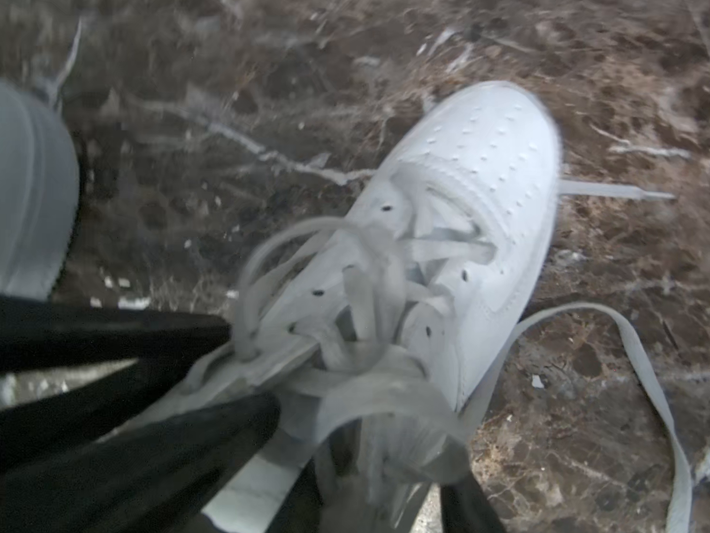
Operator: Check whether the distance from the camera to pixel (661, 482) is below 90 mm. Return a boolean.
Robot: false
Operator: Check whether the distance from the camera to pixel (473, 139) is below 230 mm. Return a boolean.
Robot: true
Operator: Check whether the distance from the camera to pixel (587, 283) is below 300 mm. Return a boolean.
Robot: true
Operator: Check whether the distance from the camera to pixel (606, 68) is below 300 mm. Return a boolean.
Robot: true
Operator: Check whether the distance from the camera to pixel (622, 286) is below 300 mm. Return a boolean.
Robot: true
Operator: Check whether the distance from the camera to pixel (596, 316) is below 94 mm. Return a boolean.
Robot: false
